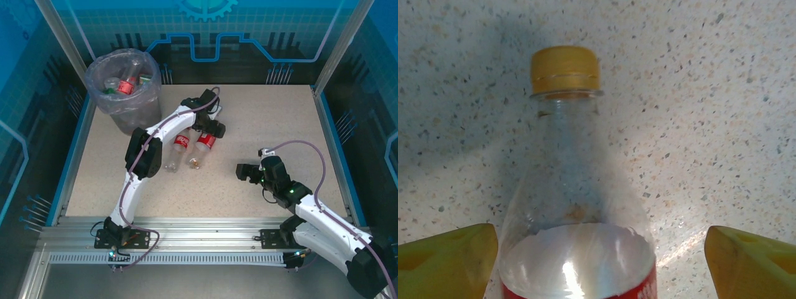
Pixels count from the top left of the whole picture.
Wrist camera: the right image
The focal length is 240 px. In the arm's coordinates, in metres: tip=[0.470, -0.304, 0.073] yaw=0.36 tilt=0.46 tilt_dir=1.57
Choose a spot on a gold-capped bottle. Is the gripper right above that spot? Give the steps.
Gold-capped bottle: pixel (575, 181)
Spot straight below the gripper: (600, 238)
Offset right in the image: about -0.006 m
Offset up in the image: about 0.013 m
Image right, in the arm's axes = (cos(yaw), sin(yaw)) = (cos(0.36), sin(0.36)) = (0.936, 0.352)
Image up, in the arm's axes = (-sin(yaw), cos(yaw)) = (-0.352, 0.936)
Move = offset right * image right + offset up * image up = -0.006 * (0.936, 0.352) + 0.013 * (-0.352, 0.936) = (-0.010, 0.010) m
Target = tip + move = (0.470, -0.304) + (-0.010, 0.010) = (0.460, -0.294) m
Distance to move = sqrt((-0.010)^2 + 0.010^2) = 0.014 m
Lined up (within 0.02 m)? 0.014 < 0.02, so yes
